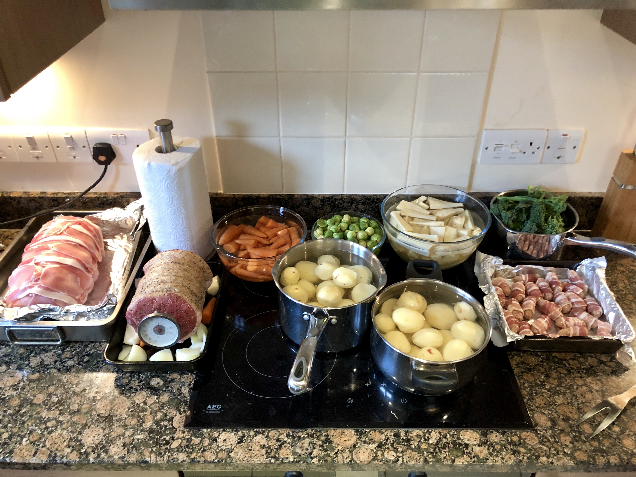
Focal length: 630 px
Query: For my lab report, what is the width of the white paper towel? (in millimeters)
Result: 128 mm
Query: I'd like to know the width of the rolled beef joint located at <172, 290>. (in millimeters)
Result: 138 mm
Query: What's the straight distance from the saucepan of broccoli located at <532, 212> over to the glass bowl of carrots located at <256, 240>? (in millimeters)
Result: 582 mm
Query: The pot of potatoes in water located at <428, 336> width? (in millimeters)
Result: 201 mm
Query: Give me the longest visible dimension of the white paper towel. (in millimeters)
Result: 232 mm
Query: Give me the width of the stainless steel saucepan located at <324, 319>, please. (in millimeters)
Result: 170 mm
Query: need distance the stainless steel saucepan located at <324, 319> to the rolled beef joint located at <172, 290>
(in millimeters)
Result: 274 mm
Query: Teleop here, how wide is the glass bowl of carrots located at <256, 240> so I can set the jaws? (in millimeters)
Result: 192 mm
